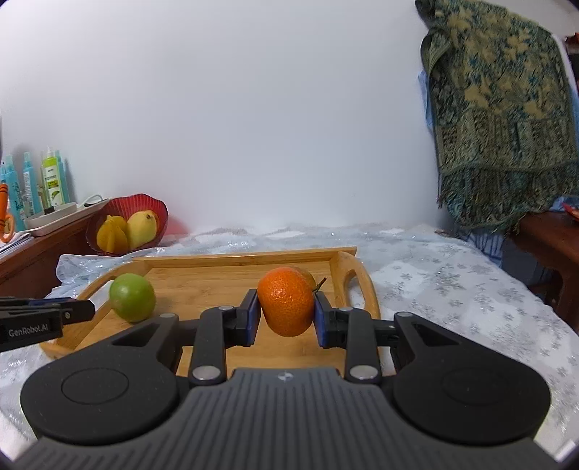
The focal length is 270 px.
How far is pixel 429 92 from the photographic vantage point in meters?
0.548

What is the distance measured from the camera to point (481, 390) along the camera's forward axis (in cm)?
4.1

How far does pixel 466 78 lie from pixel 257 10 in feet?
1.850

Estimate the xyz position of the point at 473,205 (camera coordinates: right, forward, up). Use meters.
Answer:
(0.422, 0.499, 0.054)

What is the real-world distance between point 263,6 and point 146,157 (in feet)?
1.761

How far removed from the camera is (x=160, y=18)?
0.542m

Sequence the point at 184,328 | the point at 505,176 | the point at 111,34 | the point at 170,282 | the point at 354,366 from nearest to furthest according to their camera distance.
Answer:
the point at 354,366 < the point at 184,328 < the point at 170,282 < the point at 505,176 < the point at 111,34

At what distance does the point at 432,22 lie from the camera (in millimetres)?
486

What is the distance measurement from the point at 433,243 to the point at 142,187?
2.501ft

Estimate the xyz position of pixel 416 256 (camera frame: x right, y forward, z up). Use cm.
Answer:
(22.0, 41.6, -4.5)

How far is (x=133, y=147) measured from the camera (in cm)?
67.0

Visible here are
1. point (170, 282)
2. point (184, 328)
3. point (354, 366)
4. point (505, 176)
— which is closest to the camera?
point (354, 366)

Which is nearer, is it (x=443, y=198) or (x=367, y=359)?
(x=367, y=359)

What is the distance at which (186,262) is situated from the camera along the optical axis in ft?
1.395

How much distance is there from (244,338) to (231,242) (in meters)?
0.481

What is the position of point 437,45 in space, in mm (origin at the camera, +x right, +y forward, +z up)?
(389, 489, 475)

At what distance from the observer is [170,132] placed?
656 millimetres

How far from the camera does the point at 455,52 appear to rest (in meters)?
0.481

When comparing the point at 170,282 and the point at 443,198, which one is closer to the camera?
the point at 170,282

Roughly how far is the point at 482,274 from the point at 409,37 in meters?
0.627

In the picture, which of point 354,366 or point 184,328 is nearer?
point 354,366

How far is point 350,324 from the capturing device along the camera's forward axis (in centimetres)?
8.6

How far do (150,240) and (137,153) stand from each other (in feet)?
0.993
